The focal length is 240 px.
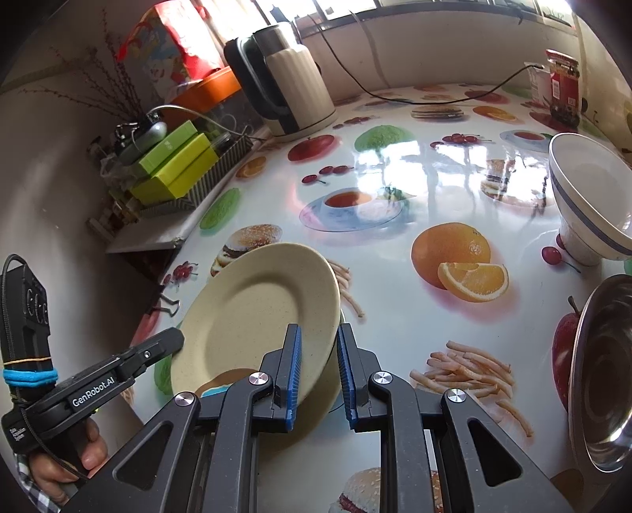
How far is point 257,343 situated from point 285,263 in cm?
5.9

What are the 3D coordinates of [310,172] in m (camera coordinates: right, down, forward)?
(-0.007, -0.131, 0.314)

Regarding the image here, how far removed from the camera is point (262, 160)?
0.410 metres

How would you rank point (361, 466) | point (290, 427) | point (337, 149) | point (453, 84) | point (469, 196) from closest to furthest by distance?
point (290, 427)
point (361, 466)
point (469, 196)
point (337, 149)
point (453, 84)

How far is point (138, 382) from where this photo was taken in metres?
0.217

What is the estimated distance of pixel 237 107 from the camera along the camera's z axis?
52.1cm

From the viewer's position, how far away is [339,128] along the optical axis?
38.0 cm

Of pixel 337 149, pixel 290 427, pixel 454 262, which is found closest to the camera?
pixel 290 427

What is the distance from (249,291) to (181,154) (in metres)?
0.400

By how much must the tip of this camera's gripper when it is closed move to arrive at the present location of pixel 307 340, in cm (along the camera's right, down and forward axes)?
(-0.5, 0.2, -0.2)

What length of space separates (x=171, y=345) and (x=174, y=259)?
22.8 centimetres

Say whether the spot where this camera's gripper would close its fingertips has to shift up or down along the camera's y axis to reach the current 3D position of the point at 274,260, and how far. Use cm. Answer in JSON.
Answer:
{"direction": "up", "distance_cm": 4.3}

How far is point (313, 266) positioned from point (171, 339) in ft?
0.398

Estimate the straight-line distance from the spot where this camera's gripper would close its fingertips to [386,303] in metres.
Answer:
0.062

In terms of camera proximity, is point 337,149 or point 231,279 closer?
point 231,279

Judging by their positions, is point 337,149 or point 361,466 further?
point 337,149

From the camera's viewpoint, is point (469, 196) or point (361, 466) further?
point (469, 196)

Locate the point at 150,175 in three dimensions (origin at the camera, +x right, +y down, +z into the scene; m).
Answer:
(-0.342, -0.193, 0.392)

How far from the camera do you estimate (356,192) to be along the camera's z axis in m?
0.249

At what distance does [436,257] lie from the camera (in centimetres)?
16.8

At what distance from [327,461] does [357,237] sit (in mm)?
177

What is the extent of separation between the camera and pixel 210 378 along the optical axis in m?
0.148

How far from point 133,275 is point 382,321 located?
1.085 meters

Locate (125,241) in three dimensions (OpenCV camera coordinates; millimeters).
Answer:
(-599, -84, 591)

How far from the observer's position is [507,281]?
0.132 metres

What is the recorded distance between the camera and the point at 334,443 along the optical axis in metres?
0.121

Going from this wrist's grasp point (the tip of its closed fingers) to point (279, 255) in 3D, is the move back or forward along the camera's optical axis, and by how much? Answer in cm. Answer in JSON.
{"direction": "forward", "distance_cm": 5.0}
